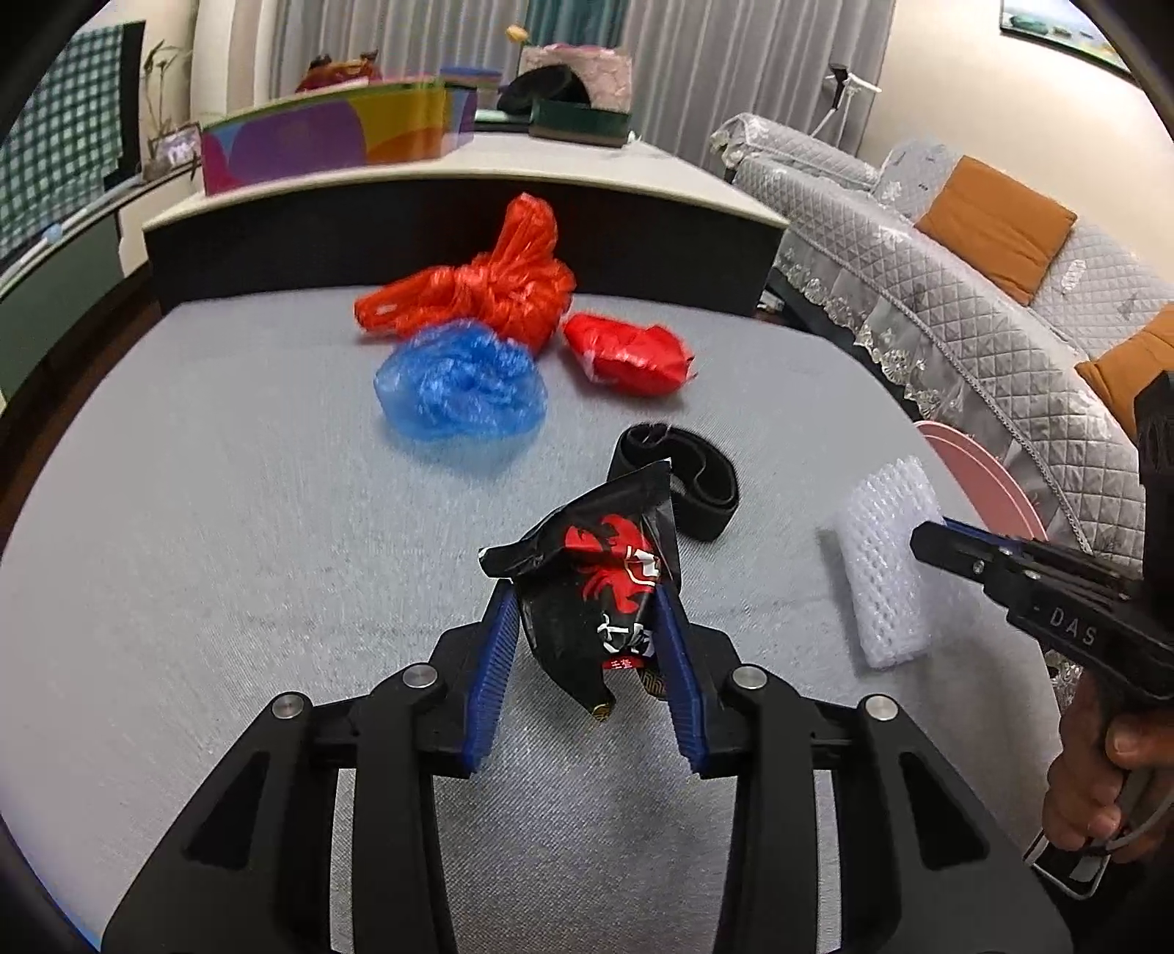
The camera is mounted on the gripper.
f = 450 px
To reach the red bag near 633,359, the blue plastic bag near 454,379 would have to move horizontally in the image, toward the right.
the location of the red bag near 633,359 relative to the orange-red plastic bag near 515,286, in camera left/right, up/down, forward/back: 2.7 in to the right, 1.9 in down and 0.2 in back
